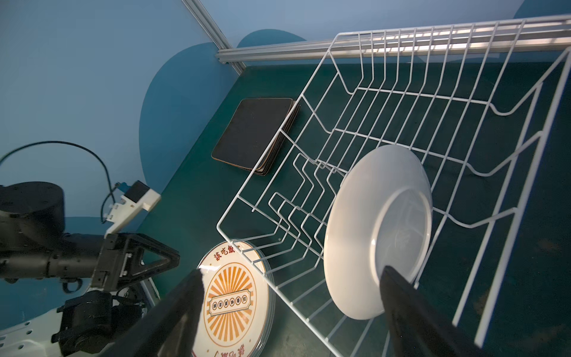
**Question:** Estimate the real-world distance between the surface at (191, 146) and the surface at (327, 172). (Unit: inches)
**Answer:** 23.5 in.

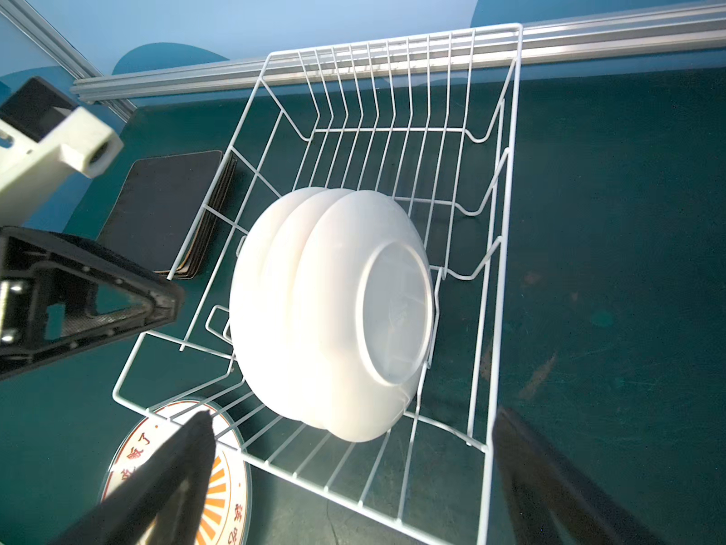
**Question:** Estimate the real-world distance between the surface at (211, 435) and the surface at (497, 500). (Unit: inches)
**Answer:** 11.8 in.

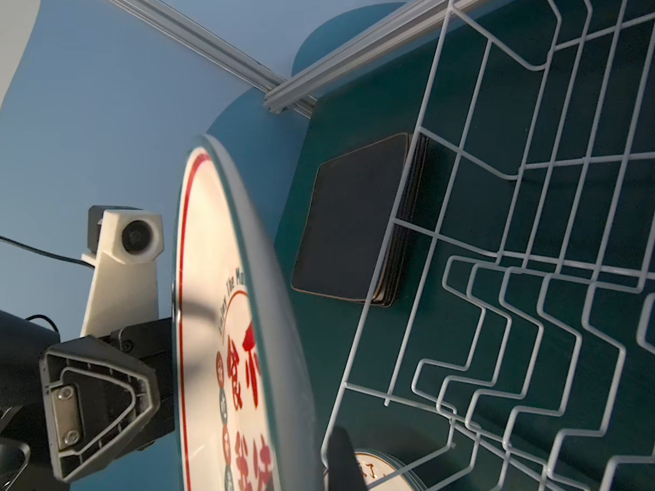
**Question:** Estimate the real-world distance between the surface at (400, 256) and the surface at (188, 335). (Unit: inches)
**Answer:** 11.2 in.

